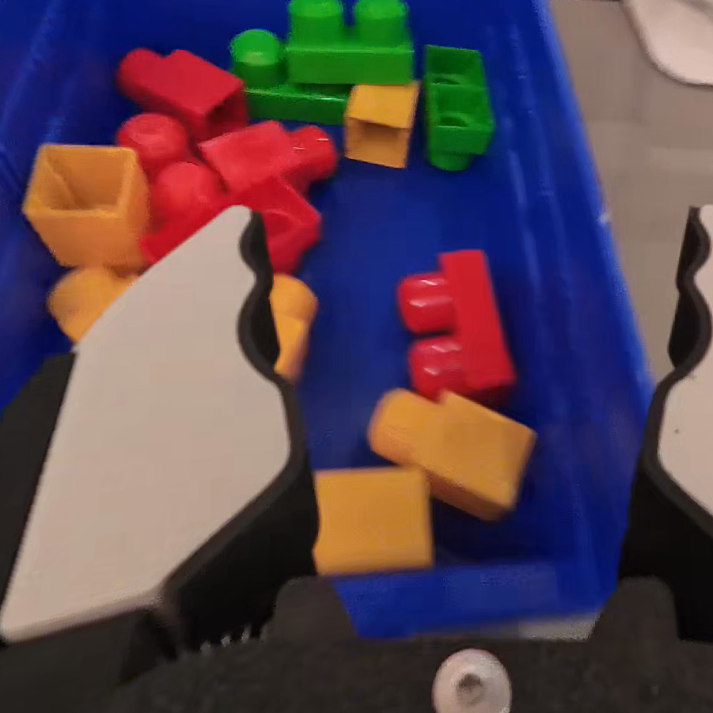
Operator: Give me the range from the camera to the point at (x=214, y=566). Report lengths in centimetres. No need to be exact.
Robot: ~7 cm.
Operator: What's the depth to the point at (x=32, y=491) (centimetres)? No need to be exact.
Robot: ~8 cm.
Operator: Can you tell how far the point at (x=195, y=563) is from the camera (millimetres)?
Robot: ~70 mm.
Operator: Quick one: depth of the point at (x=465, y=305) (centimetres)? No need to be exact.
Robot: ~27 cm.
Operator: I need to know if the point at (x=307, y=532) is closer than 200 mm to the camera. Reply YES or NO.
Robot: YES.
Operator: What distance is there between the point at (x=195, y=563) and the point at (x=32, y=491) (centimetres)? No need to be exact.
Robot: ~2 cm.
